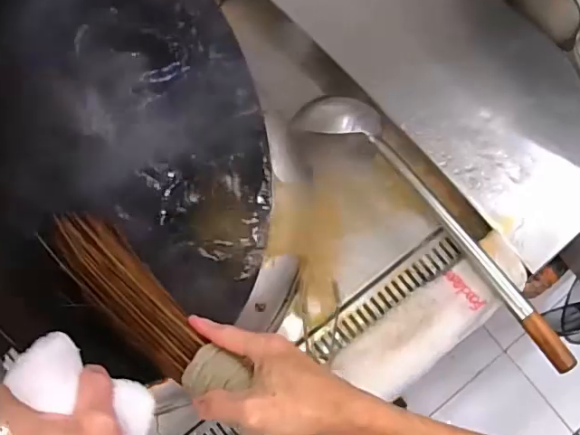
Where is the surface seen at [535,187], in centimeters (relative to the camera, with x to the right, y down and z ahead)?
(31.9, -4.7, 68.3)

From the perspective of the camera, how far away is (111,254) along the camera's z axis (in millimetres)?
484

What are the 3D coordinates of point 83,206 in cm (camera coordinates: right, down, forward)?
(-20.1, -1.6, 51.8)

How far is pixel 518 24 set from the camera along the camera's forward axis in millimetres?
780

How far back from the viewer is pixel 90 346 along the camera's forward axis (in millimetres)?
461

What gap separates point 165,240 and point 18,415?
29.9 cm

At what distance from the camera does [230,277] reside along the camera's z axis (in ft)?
2.03

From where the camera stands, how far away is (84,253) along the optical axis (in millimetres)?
482

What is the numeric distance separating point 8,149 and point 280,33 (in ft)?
1.50

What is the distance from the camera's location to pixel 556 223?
2.171ft

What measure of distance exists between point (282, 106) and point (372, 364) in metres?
0.37

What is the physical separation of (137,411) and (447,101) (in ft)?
1.93

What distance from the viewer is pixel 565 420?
1.25 meters

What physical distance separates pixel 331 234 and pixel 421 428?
42.6 cm

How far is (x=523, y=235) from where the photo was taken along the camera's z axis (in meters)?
0.66

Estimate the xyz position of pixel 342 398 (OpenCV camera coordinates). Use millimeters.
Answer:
(35, 123, 365)

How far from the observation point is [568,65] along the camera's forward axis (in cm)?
74.8
